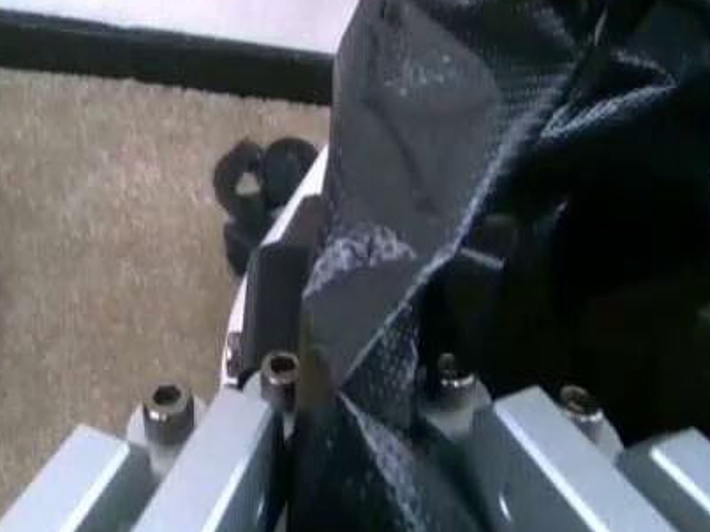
* **proximity winner the point at column 619, row 497 vs the point at column 7, row 266:** The point at column 619, row 497.
* **farther one between the point at column 194, row 460 and the point at column 275, row 180:** The point at column 275, row 180.
* **the point at column 43, row 325 z distance from camera:** 16.4in.
* **closest between the point at column 203, row 141 and the point at column 16, row 527:** The point at column 16, row 527.
* **range the point at column 7, row 266 to the point at column 619, row 497:** 18.2in.
* **straight-line distance the point at column 194, row 460 to the point at column 275, row 180:** 18.6in.
